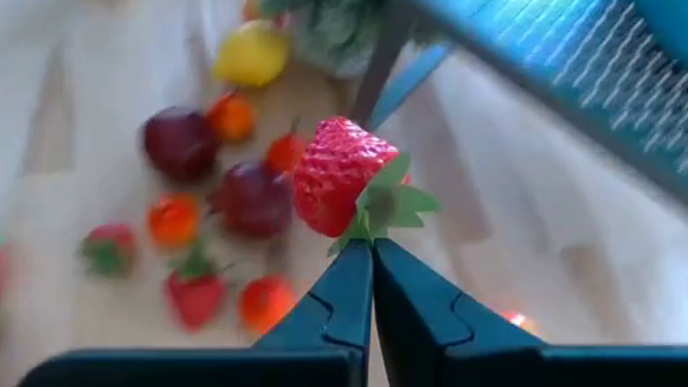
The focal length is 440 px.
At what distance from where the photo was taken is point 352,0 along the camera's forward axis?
0.773 feet

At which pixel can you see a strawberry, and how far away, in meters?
(340, 178), 0.107 meters

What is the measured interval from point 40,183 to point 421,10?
0.249 meters

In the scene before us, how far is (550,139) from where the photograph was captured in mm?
356

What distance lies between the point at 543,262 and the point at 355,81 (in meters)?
0.193

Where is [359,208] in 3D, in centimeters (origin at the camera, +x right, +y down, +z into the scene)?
(0.4, 0.4, 10.4)

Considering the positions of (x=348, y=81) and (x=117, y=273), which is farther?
(x=348, y=81)

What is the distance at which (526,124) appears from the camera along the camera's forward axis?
14.12 inches

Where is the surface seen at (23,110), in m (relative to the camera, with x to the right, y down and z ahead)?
(-0.216, -0.056, 0.284)

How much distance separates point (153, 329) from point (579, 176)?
12.73 inches

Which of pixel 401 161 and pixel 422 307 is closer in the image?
pixel 422 307

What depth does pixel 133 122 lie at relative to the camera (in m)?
0.295

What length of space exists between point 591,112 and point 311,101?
0.197 metres

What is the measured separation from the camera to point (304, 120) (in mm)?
322

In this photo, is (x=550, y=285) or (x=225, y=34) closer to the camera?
(x=550, y=285)

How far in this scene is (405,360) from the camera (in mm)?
77

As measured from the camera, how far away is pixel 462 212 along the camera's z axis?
314mm

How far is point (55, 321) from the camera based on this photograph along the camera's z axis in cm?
23.7
